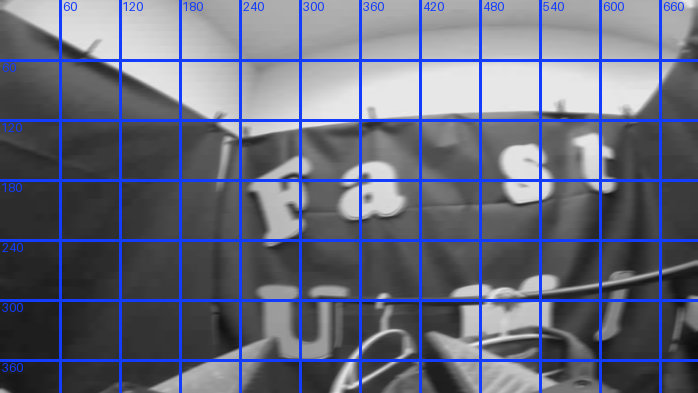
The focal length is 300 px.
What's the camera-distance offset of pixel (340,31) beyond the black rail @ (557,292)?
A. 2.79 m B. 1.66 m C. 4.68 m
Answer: B. 1.66 m
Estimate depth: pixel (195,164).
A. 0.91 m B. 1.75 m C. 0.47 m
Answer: A. 0.91 m
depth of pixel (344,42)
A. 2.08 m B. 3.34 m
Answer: A. 2.08 m
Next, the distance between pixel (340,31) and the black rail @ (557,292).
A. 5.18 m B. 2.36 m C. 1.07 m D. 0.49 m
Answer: B. 2.36 m
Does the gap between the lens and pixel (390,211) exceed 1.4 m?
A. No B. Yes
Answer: A. No
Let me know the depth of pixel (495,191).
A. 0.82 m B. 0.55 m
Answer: A. 0.82 m
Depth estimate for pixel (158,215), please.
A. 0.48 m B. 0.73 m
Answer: B. 0.73 m
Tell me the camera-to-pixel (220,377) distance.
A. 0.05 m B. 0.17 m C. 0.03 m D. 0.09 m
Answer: D. 0.09 m
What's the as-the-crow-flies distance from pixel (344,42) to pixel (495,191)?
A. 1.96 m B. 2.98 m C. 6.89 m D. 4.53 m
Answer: A. 1.96 m
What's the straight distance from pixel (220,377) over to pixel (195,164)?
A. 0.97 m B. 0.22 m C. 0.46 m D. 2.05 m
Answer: A. 0.97 m
